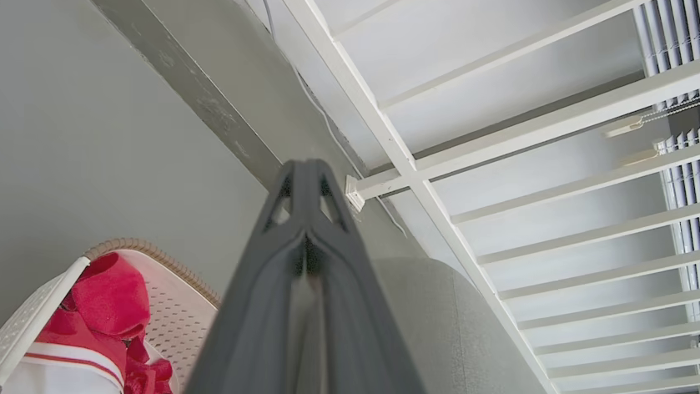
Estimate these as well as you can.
Let me know how far beyond the point at column 424, row 297 the point at column 647, row 154 sits along the viewing direction. I need it in inches.
Around 12.8 inches
Is the point at column 562, row 306 more than 30 inches from where the picture was taken? (yes/no)
Yes
Is the point at column 115, row 85 more remote from the camera than the point at column 60, row 374? (yes/no)
Yes
how far is it the point at column 647, row 154 to the point at column 424, row 297
I need it in inches.
Around 27.0 inches
need distance the point at column 60, row 374 to the point at column 562, row 306
I need it in inches.
Around 53.4 inches
